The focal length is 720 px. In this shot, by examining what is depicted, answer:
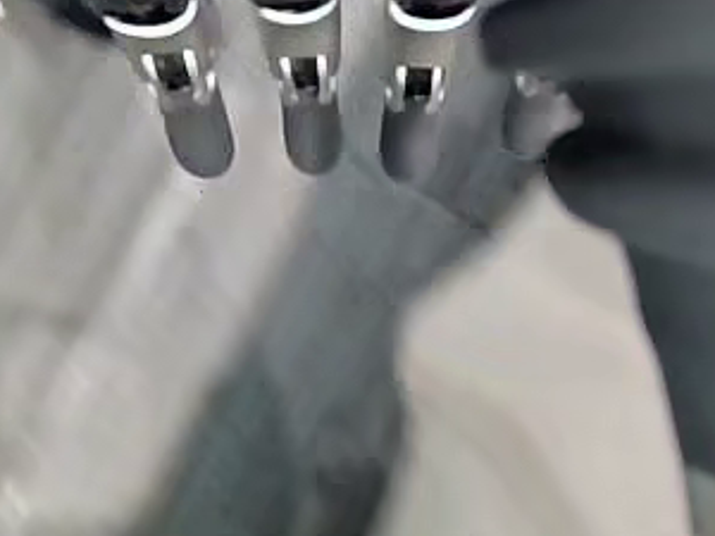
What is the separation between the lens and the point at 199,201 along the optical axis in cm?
57.2

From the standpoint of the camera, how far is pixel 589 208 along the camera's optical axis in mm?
73

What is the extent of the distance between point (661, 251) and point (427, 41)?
89 mm

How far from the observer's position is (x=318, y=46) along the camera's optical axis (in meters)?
0.153

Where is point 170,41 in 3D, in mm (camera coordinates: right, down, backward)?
(-36, -43, -134)

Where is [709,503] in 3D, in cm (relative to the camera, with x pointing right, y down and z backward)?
(4.4, 2.9, -9.5)

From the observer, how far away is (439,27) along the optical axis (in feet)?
0.470

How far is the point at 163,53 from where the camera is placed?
0.136 metres

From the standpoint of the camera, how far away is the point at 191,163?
0.169m

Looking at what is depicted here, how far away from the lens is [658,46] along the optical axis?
0.060 m

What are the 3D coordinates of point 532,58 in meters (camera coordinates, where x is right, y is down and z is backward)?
(0.017, -0.021, -0.070)

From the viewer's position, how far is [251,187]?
58.0 centimetres

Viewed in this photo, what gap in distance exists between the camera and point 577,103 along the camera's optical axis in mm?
73
